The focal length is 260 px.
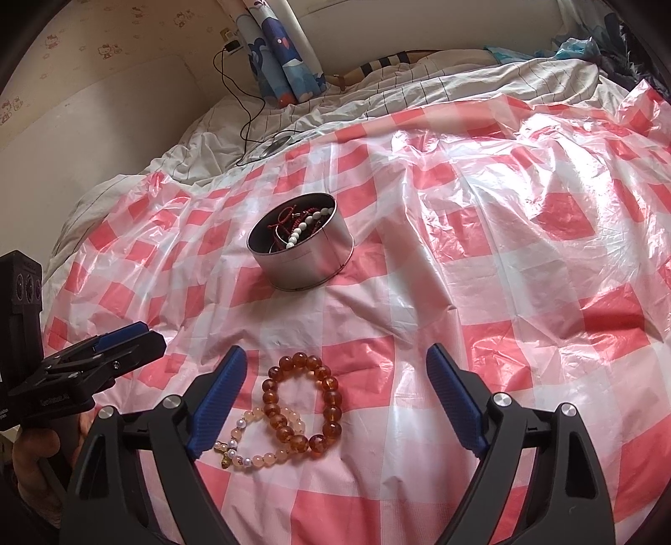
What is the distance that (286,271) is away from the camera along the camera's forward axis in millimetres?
229

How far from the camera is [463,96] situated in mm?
432

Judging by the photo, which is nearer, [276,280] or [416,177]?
[276,280]

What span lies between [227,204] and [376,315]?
37.4cm

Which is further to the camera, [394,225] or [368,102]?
[368,102]

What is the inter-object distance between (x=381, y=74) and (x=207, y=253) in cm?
79.9

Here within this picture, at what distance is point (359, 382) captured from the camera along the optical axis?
15.5 cm

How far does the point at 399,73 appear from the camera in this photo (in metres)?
0.595

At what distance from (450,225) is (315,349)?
15.3 centimetres

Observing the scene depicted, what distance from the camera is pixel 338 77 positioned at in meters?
0.741

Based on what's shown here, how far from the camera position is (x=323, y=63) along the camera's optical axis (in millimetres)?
747

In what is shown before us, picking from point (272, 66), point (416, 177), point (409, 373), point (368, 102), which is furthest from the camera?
point (272, 66)

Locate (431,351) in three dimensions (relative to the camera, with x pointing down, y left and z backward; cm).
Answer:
(3.1, -4.2, -10.5)

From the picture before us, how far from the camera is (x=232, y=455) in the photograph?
0.144m

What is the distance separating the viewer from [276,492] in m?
0.116

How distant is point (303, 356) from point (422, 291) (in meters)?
0.098

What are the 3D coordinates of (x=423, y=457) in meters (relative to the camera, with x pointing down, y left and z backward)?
(0.088, -0.043, -0.101)

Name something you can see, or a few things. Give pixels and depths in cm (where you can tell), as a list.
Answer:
- checked sheet (524,294): 14.8 cm
- white bead bracelet (294,237)
